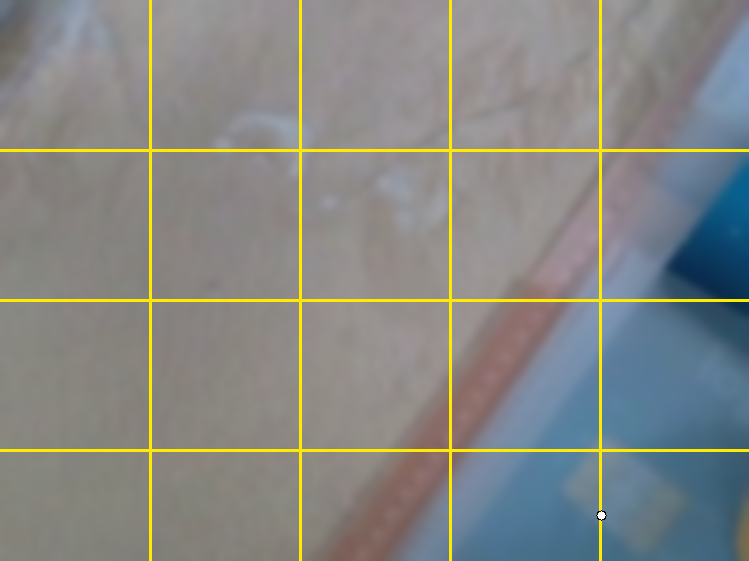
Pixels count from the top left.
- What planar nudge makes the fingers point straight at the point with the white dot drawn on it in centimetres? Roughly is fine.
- Right by 3 centimeters, then down by 1 centimeter.
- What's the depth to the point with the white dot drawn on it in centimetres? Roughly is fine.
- 10 centimeters.
